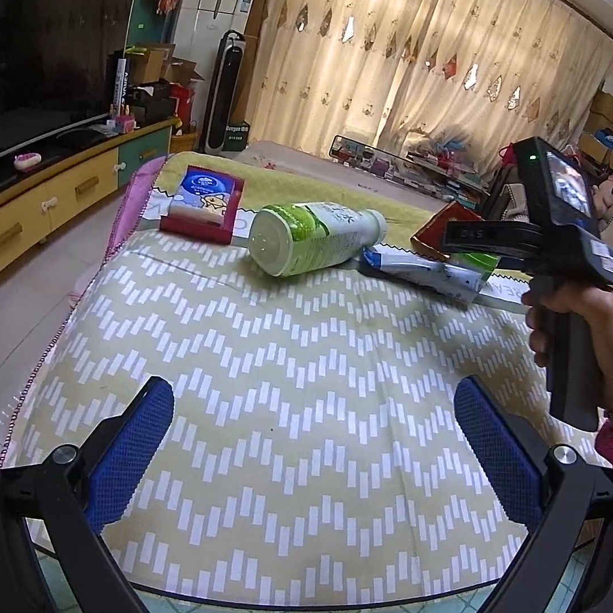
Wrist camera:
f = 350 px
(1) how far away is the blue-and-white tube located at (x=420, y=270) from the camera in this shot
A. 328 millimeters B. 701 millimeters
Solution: A
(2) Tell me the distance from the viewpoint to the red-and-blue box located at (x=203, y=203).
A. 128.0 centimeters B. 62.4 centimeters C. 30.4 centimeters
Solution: C
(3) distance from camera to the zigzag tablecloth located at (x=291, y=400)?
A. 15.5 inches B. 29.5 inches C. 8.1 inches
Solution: C
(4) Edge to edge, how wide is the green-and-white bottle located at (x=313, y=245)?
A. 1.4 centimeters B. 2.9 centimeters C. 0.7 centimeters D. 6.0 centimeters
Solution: D
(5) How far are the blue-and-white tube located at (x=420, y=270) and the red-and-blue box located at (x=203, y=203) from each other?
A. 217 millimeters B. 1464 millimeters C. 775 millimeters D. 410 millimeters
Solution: A
